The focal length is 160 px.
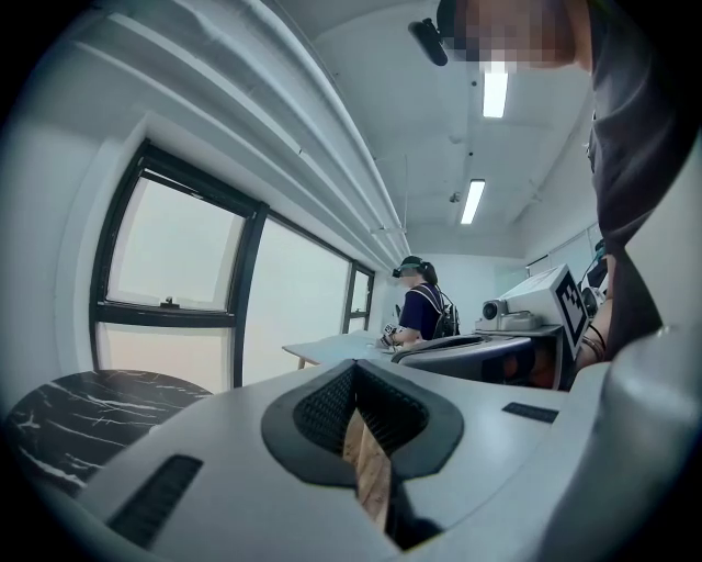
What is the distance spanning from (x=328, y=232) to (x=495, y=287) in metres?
3.78

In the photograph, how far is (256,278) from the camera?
3.970ft

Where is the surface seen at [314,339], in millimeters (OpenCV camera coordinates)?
(-465, 722, 1908)

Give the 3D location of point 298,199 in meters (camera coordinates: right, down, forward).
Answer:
(-0.399, -0.598, 1.127)

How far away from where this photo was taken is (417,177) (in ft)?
7.88

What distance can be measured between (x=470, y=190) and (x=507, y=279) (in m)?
2.48

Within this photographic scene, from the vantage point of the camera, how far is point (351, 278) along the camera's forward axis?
2.60 metres

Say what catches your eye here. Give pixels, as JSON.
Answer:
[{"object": "table", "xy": [77, 412]}]

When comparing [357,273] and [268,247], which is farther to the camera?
[357,273]

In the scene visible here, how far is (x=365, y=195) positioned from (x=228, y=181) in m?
1.04

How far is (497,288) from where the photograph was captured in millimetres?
3032

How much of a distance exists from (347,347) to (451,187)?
3.02m

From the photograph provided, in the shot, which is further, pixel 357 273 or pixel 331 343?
pixel 357 273

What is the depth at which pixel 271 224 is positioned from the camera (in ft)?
4.28

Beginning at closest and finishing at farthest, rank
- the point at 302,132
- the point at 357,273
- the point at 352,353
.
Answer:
the point at 302,132
the point at 352,353
the point at 357,273

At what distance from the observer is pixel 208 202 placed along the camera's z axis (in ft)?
2.58

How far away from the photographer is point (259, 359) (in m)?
1.24

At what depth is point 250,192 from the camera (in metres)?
0.98
